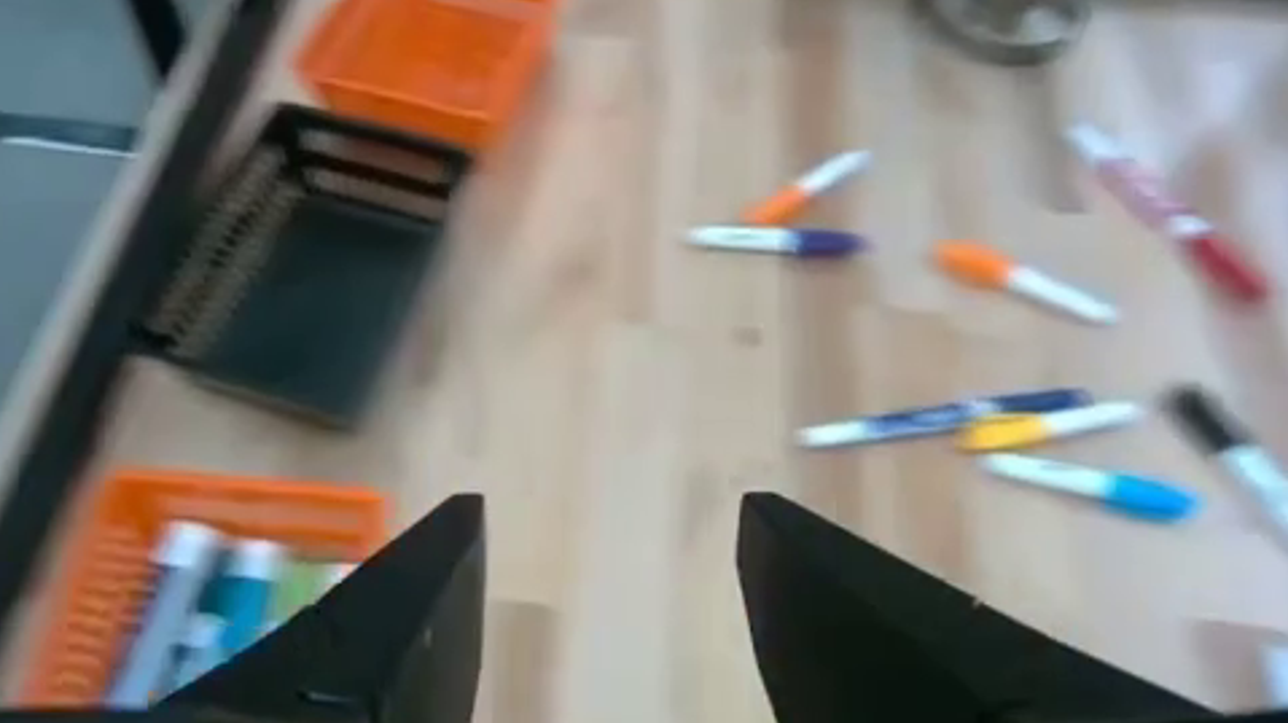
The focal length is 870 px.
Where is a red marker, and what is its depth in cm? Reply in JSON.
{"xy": [1130, 181], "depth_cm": 48.7}
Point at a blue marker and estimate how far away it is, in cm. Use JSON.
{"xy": [902, 423], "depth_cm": 40.6}
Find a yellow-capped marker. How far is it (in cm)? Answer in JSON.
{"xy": [1009, 431], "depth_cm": 40.2}
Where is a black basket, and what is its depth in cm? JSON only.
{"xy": [294, 288], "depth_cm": 44.5}
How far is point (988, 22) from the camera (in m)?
0.534
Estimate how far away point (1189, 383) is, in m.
0.425
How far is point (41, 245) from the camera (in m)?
1.534
